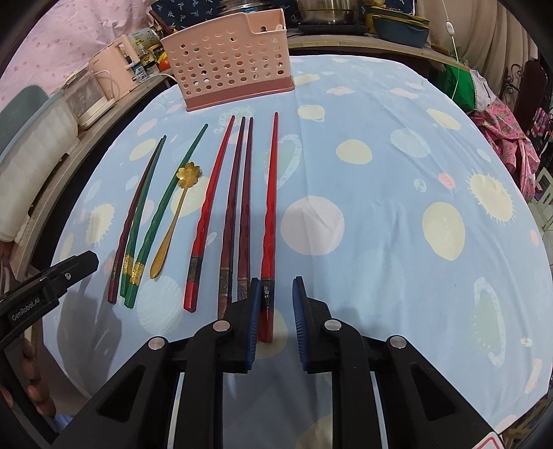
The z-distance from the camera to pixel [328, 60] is 36.2 cm.
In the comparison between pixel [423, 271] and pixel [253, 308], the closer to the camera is pixel [253, 308].
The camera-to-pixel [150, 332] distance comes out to 12.7 cm.
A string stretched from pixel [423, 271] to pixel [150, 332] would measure 19.9 cm.
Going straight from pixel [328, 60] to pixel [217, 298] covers 51.4 cm.
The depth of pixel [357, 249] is 13.5 cm.
